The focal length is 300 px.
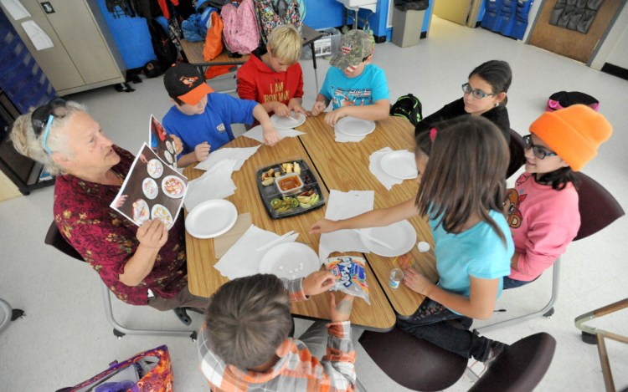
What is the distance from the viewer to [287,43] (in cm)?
201

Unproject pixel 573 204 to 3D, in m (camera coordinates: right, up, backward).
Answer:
(1.01, -0.03, -1.17)

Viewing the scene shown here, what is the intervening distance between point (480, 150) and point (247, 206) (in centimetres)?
104

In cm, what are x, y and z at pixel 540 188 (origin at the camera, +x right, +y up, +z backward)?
(94, 3, -125)

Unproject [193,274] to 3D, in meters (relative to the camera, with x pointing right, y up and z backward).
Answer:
(-0.49, -0.32, -1.23)

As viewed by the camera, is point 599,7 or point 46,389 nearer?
point 46,389

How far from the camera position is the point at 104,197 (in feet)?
4.17

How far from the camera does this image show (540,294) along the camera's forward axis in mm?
1952

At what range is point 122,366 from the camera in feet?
5.21

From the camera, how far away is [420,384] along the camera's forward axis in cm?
118

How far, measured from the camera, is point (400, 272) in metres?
1.12

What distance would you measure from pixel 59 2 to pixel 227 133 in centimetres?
331

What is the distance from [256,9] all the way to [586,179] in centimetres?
339

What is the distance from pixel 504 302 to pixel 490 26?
5854mm

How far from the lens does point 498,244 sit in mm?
953

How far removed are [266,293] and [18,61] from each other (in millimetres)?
4101

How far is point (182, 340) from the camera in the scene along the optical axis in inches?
74.4

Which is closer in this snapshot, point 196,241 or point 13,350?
point 196,241

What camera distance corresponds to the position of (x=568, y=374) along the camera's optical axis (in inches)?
64.1

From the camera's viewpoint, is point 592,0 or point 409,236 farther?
point 592,0

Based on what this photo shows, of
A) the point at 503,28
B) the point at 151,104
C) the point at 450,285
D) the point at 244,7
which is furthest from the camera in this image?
the point at 503,28

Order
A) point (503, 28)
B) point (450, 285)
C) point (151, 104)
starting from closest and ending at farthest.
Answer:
point (450, 285) < point (151, 104) < point (503, 28)

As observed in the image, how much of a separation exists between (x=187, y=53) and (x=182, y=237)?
268 cm
